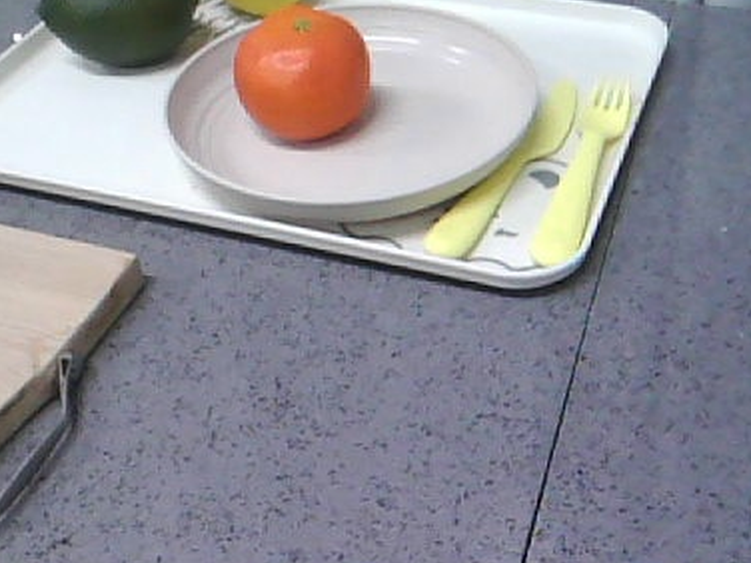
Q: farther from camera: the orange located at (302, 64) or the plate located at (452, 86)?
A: plate
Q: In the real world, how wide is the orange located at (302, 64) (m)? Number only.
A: 0.069
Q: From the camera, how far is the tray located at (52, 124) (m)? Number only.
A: 0.566
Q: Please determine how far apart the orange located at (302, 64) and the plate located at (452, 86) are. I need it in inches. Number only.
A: 4.5
